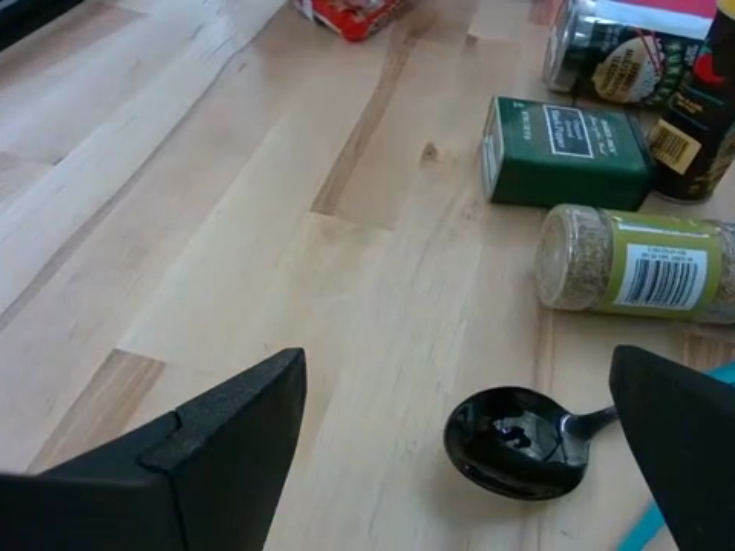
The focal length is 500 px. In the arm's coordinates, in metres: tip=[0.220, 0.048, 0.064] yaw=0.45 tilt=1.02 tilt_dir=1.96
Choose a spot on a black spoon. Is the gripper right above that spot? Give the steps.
Black spoon: at (510, 444)
Where the gripper would land: (423, 479)
Error right in the image ≈ 0.025 m
Error up in the image ≈ 0.003 m
Image right, in the arm's axes = (cos(yaw), sin(yaw)) = (cos(0.45), sin(0.45)) = (0.900, 0.435)
Image up, in the arm's axes = (-sin(yaw), cos(yaw)) = (-0.435, 0.900)
Move = error right · image right + error up · image up = 0.025 · (0.900, 0.435) + 0.003 · (-0.435, 0.900) = (0.021, 0.014) m
New position = tip + move = (0.220, 0.048) + (0.021, 0.014) = (0.241, 0.062) m
Length of the move = √(0.021² + 0.014²) = 0.025 m
Lined up (within 0.02 m)? 0.025 ≥ 0.02, so no
